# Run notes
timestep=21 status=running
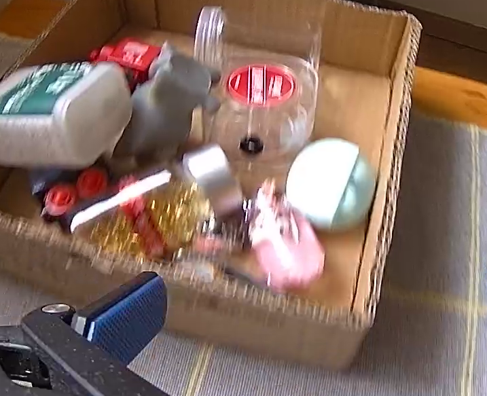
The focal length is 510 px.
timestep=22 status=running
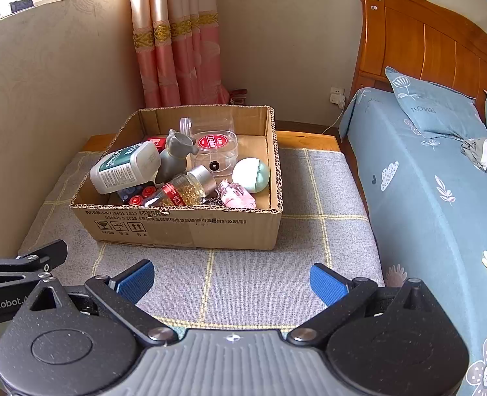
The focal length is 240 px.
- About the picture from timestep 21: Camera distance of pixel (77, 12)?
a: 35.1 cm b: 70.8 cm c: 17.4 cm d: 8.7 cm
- a
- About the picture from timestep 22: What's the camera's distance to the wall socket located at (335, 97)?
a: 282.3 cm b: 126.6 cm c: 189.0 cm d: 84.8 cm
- b
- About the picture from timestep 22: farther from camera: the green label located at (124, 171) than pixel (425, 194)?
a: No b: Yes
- a
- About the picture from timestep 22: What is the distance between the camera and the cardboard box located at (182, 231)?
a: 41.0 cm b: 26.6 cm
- b
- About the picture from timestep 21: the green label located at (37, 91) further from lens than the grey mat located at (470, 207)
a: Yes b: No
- b
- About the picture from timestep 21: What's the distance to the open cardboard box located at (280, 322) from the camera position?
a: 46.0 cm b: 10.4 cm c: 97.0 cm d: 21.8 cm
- d
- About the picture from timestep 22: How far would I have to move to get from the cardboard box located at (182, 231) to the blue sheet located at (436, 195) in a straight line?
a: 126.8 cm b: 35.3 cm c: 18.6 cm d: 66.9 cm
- d
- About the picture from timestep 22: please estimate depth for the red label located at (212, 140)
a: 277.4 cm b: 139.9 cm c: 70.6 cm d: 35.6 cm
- d
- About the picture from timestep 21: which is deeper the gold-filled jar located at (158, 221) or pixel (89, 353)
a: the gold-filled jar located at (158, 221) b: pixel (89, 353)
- a
